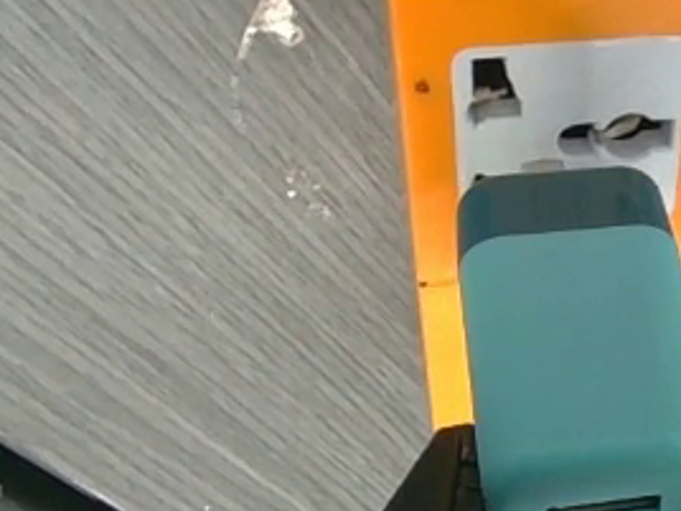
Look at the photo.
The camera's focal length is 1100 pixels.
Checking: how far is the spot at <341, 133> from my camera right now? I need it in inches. 7.7
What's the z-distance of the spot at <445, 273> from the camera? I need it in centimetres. 17.6
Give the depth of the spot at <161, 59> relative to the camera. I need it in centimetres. 18.6
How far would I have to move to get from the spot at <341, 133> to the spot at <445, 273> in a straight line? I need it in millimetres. 34
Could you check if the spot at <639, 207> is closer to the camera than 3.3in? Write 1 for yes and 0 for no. 0
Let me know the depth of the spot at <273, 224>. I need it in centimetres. 20.8
